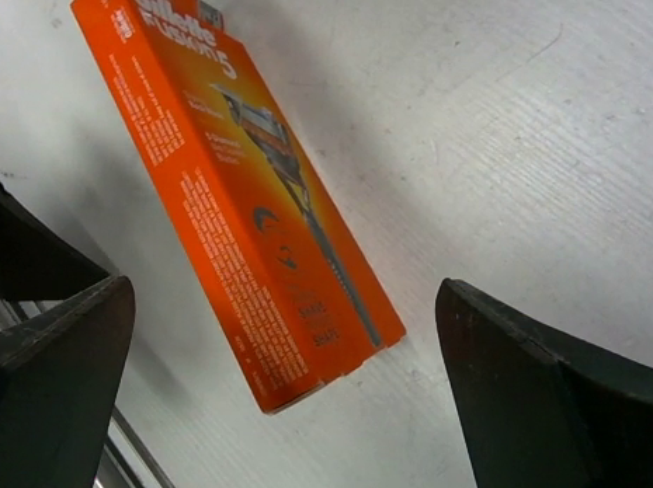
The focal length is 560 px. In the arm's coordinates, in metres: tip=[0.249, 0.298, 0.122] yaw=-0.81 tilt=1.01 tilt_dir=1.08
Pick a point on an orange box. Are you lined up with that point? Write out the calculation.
Orange box: at (302, 307)
Going straight down, the gripper lands at: (392, 267)
Offset right in the picture ≈ -0.005 m
Offset up in the picture ≈ -0.010 m
Picture right, in the arm's axes = (cos(yaw), sin(yaw)) = (cos(-0.81), sin(-0.81)) = (0.689, -0.724)
Picture up, in the arm's axes = (-sin(yaw), cos(yaw)) = (0.724, 0.689)
Move = offset right × picture right + offset up × picture up = -0.005 × (0.689, -0.724) + (-0.010) × (0.724, 0.689) = (-0.011, -0.003) m
New position = tip + move = (0.249, 0.298) + (-0.011, -0.003) = (0.238, 0.295) m
Distance to move = √((-0.011)² + (-0.003)²) = 0.011 m
Lined up (within 0.02 m)? 0.011 < 0.02, so yes
